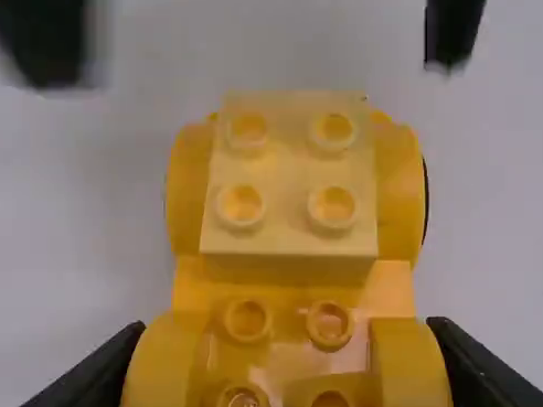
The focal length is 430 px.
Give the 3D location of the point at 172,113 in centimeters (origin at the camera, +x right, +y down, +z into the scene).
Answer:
(-3.2, -3.0, 14.2)

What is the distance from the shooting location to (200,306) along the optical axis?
0.292 ft

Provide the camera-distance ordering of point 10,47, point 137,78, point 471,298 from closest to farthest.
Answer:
1. point 10,47
2. point 471,298
3. point 137,78

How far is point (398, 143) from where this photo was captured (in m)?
0.092

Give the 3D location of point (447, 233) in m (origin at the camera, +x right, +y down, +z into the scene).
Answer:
(0.049, 0.008, 0.118)

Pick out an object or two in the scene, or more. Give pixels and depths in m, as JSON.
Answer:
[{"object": "pale yellow two-by-two block", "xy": [288, 172], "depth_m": 0.082}]

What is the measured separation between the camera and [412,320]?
85mm

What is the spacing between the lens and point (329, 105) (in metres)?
0.088

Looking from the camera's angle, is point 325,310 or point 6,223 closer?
point 325,310

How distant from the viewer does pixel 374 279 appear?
90 millimetres

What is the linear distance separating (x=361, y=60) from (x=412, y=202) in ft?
0.257

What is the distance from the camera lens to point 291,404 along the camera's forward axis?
8.0cm

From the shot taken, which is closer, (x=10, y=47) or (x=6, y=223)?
(x=10, y=47)

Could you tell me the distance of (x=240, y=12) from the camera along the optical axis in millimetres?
163

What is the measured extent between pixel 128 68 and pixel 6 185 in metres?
0.056

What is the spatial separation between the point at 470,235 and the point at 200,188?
76 millimetres

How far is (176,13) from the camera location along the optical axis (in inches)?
6.46
